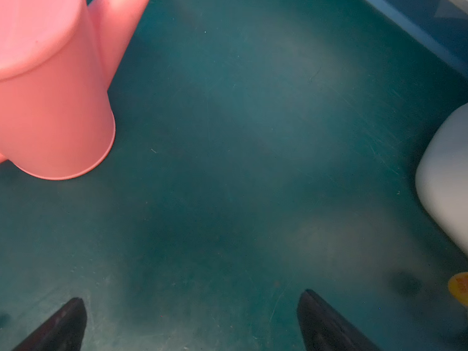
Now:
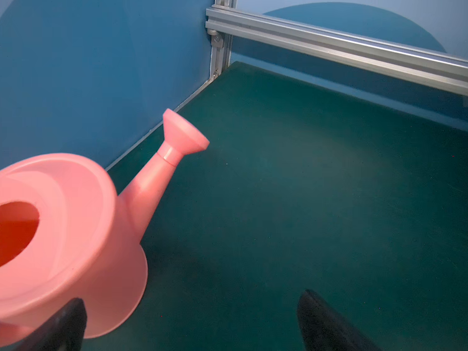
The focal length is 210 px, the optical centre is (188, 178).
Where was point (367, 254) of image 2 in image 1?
[314, 134]
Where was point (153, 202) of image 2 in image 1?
[126, 32]
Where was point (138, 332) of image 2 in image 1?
[107, 175]
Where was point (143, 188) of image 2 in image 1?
[114, 6]
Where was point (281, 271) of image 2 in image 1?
[242, 139]
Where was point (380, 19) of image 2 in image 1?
out of view
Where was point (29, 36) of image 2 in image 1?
out of view
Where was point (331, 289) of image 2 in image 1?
[280, 156]
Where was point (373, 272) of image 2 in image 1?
[314, 147]
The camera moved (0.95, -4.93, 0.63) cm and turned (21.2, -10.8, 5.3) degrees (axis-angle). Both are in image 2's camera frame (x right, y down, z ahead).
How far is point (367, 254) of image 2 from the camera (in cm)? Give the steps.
Match in image 1: (314, 134)
Lens distortion: small, but non-square pixels can throw off triangulation
Depth by eye: about 21.6 cm
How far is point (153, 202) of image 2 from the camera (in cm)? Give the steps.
Match in image 1: (126, 32)
Lens distortion: small, but non-square pixels can throw off triangulation
Depth by eye: about 17.1 cm
